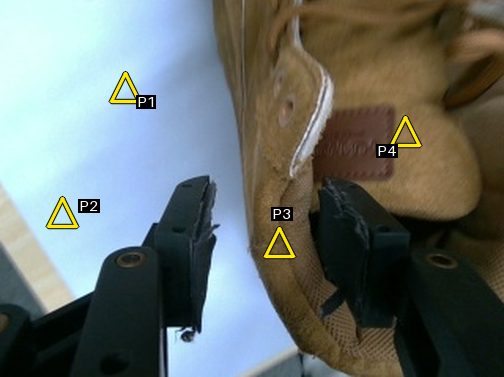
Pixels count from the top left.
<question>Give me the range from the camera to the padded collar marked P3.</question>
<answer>About 107 mm.</answer>
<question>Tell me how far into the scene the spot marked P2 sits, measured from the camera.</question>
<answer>About 235 mm.</answer>
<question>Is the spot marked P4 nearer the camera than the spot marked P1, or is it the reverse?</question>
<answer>The spot marked P4.</answer>
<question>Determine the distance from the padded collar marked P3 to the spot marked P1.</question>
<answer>About 175 mm.</answer>
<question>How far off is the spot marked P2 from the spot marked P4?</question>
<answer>About 222 mm.</answer>
